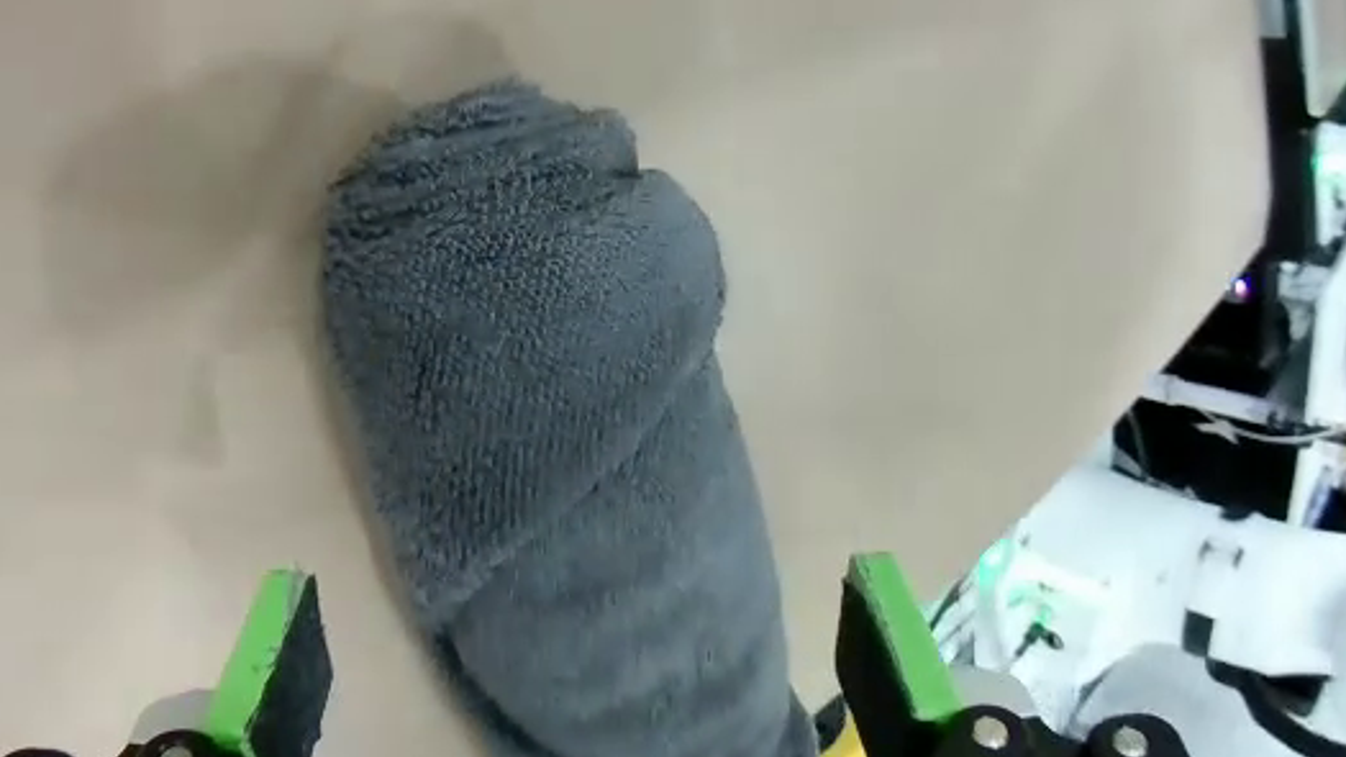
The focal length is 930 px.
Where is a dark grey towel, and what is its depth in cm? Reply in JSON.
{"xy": [521, 280], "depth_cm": 14.6}
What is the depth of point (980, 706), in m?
0.10
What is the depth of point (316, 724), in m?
0.13
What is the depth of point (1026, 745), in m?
0.09
